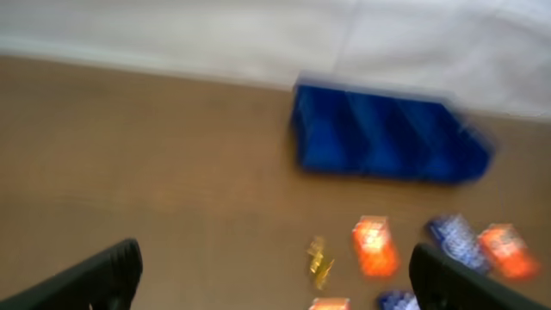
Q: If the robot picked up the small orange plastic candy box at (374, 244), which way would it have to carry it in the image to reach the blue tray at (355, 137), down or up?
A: up
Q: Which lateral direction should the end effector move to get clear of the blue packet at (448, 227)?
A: left
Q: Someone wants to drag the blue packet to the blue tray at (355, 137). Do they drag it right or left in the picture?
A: left
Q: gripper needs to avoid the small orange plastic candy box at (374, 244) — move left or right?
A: left
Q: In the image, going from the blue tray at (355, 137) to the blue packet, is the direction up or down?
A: down
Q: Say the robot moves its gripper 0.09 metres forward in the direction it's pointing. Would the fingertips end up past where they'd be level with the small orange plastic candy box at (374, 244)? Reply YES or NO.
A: NO
